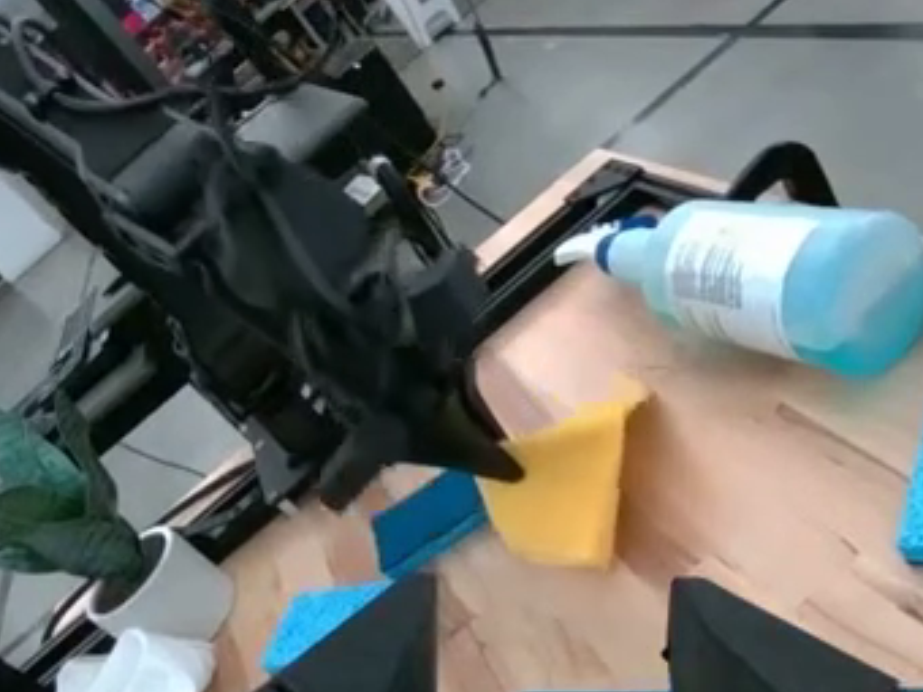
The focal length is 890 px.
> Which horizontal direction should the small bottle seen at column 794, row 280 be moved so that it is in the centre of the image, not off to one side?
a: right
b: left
b
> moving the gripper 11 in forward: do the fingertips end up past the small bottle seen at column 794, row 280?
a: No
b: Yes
a
